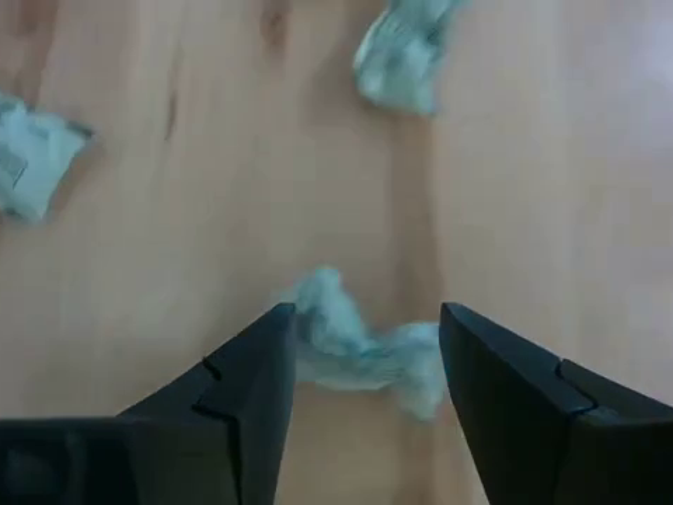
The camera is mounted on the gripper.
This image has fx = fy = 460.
Would you say the point at (x=247, y=250) lies more than 5 centimetres from where the camera is? (Y/N)
Y
Would you say the point at (x=44, y=312) lies more than 20 centimetres from where the camera is? (Y/N)
N
Would you say the point at (x=651, y=323) lies more than 6 centimetres from where the camera is? (Y/N)
Y
Would you say the point at (x=34, y=90) lies more than 7.7 centimetres from where the camera is? (Y/N)
Y
Would you say the point at (x=410, y=424) lies more than 6 centimetres from where the camera is? (Y/N)
Y
Would you say the point at (x=620, y=152) lies more than 8.6 centimetres from where the camera is? (Y/N)
Y
